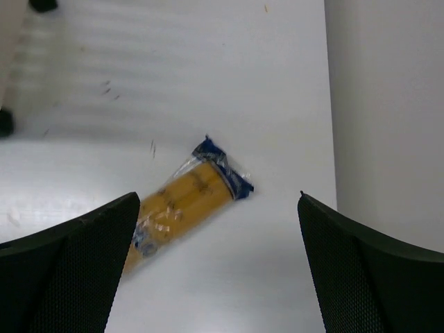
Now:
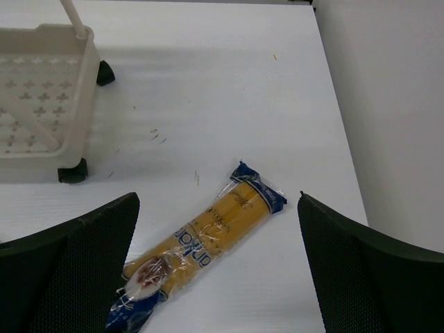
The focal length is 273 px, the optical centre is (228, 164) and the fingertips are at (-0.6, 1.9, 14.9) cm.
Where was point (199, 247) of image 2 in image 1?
[144, 235]
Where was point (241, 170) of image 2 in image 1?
[205, 146]
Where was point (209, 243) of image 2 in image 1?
[156, 232]
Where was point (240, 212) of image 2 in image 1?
[197, 198]
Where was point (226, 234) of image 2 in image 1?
[178, 223]
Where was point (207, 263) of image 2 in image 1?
[152, 253]
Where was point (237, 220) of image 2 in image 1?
[193, 208]
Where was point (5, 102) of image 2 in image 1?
out of view
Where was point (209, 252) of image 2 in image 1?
[156, 241]
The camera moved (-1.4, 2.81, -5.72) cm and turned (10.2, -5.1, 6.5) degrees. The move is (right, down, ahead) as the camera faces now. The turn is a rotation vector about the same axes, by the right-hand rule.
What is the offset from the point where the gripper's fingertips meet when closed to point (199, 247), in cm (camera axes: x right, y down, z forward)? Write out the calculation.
Same point in image 1: (144, 235)
Lens distortion: small
Corrected for the turn = (144, 235) rotated by (-10.2, 5.1, -6.5) degrees = (177, 296)
Parallax in y = 296 - 247 = 49 px
Pixels from centre = 296 - 164 = 132 px
Depth = (focal length · move down - pixels from centre · move ahead) / parallax = (273 · 2.81 - 132 · (-5.72)) / 49 = (767.13 - (-755.04)) / 49 = 1522.17 / 49 = 31.1 cm
Right of the camera = (x - centre x) · depth / focal length = (199 - 228) · 31.1 / 273 = -3.3 cm
Down from the camera = (y - centre y) · depth / focal length = (247 - 164) · 31.1 / 273 = 9.5 cm
From the fingertips = (right, down, depth) - fingertips = (-3.3, 9.5, 31.1) - (-0.6, 1.9, 14.9) = (-2.7, 7.6, 16.2) cm
If I closed now, would that point be between the fingertips? no
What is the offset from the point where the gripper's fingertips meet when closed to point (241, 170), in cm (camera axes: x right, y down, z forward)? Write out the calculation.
Same point in image 1: (205, 146)
Lens distortion: small
Corrected for the turn = (205, 146) rotated by (-10.2, 5.1, -6.5) degrees = (230, 196)
Parallax in y = 196 - 170 = 26 px
Pixels from centre = 196 - 164 = 32 px
Depth = (focal length · move down - pixels from centre · move ahead) / parallax = (273 · 2.81 - 32 · (-5.72)) / 26 = (767.13 - (-183.04)) / 26 = 950.17 / 26 = 36.5 cm
Right of the camera = (x - centre x) · depth / focal length = (241 - 228) · 36.5 / 273 = 1.7 cm
Down from the camera = (y - centre y) · depth / focal length = (170 - 164) · 36.5 / 273 = 0.8 cm
From the fingertips = (right, down, depth) - fingertips = (1.7, 0.8, 36.5) - (-0.6, 1.9, 14.9) = (2.3, -1.1, 21.6) cm
If I closed now, would that point be between the fingertips? no
